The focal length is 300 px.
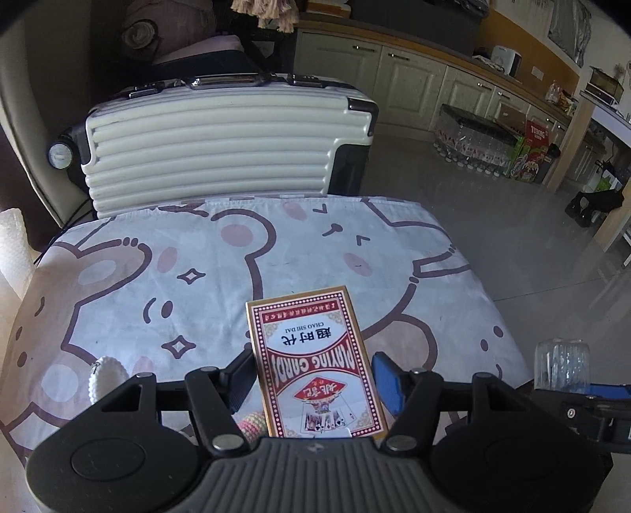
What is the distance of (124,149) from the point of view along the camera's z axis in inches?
12.69

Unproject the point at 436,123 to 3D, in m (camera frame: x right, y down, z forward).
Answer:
(0.609, -0.820, 1.223)

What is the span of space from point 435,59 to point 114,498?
152.3cm

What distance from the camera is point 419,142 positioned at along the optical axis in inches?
51.15

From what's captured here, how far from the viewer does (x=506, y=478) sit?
41 mm

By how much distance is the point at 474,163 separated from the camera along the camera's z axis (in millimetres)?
1164

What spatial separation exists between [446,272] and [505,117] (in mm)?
1486

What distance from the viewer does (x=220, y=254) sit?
0.369 meters

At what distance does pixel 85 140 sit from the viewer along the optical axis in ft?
0.928

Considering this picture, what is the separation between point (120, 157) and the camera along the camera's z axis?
1.076 feet

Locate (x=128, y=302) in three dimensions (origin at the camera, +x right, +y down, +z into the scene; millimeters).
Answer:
(-221, 18, 302)

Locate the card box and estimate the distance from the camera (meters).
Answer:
(315, 366), 0.138 meters

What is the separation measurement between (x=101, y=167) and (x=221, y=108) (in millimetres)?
200

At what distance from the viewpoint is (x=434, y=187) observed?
3.221 ft

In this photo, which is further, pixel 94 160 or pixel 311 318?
pixel 94 160

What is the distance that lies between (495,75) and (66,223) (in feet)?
5.861

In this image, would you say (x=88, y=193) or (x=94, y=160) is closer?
(x=94, y=160)

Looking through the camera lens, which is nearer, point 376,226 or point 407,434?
point 407,434
